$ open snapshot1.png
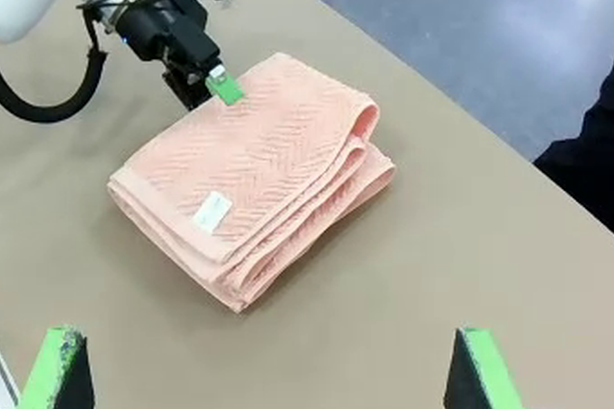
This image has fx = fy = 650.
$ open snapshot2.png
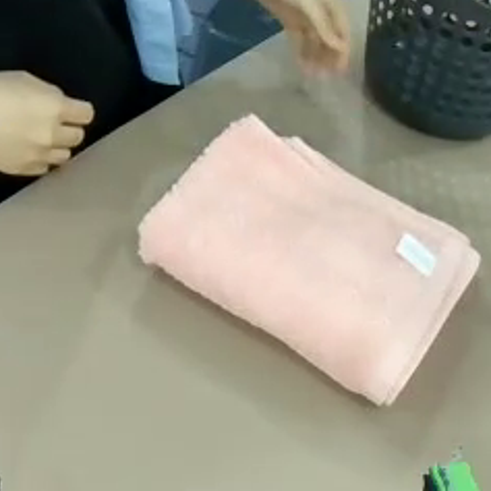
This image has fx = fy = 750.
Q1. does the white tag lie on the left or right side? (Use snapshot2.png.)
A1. right

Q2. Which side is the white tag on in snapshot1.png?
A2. left

